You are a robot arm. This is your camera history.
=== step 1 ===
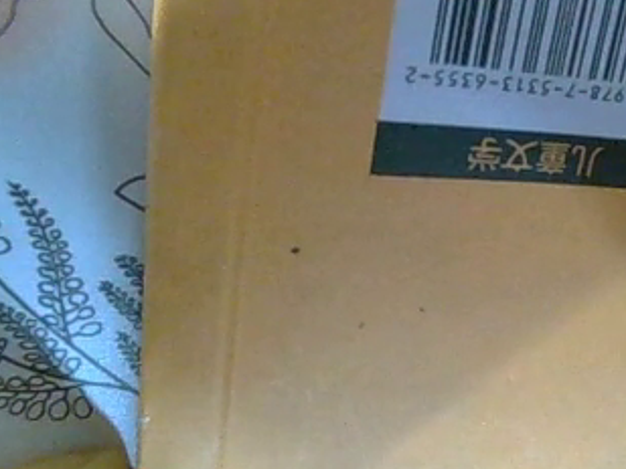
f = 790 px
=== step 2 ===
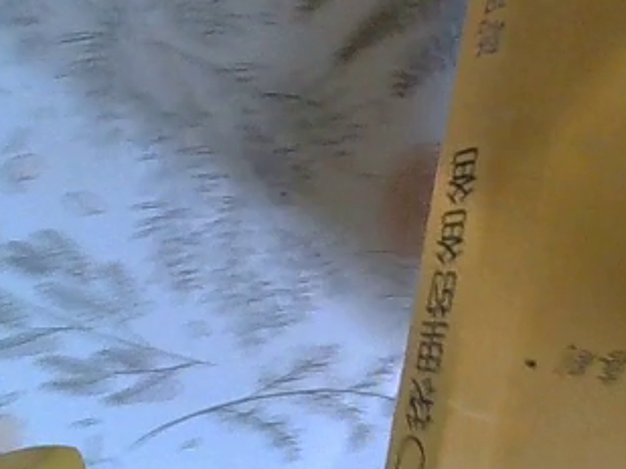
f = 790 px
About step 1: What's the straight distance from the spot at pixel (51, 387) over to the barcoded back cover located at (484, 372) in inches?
Going straight from the spot at pixel (51, 387) to the barcoded back cover located at (484, 372) covers 1.8 inches.

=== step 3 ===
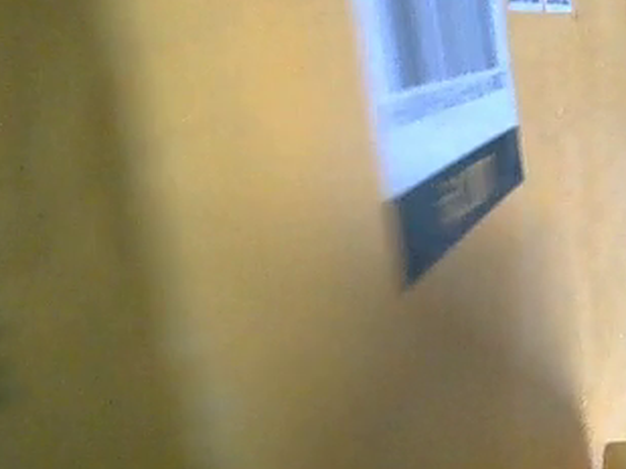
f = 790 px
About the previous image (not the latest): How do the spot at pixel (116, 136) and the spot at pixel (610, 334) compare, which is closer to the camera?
The nearer to the camera, of the spot at pixel (116, 136) and the spot at pixel (610, 334), is the spot at pixel (610, 334).

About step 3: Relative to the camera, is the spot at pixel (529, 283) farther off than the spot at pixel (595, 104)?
no

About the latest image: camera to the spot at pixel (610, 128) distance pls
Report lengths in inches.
Relative to the camera, the spot at pixel (610, 128) sits at a depth of 5.1 inches.

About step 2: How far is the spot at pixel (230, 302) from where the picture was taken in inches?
The spot at pixel (230, 302) lies at roughly 9.2 inches from the camera.

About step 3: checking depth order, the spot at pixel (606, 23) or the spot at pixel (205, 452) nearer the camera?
Looking at the spot at pixel (606, 23) and the spot at pixel (205, 452), what sits nearer the lens is the spot at pixel (205, 452).

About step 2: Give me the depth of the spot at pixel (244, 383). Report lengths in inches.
The distance between the lens and the spot at pixel (244, 383) is 9.5 inches.

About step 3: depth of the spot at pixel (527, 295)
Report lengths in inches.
The range from the camera to the spot at pixel (527, 295) is 3.5 inches.

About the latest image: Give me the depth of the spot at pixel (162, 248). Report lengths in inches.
The camera sees the spot at pixel (162, 248) at a depth of 1.8 inches.

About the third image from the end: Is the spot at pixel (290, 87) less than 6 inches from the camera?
yes

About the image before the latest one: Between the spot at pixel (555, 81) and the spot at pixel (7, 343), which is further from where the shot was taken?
Depth comparison of the spot at pixel (7, 343) and the spot at pixel (555, 81): the farther is the spot at pixel (7, 343).

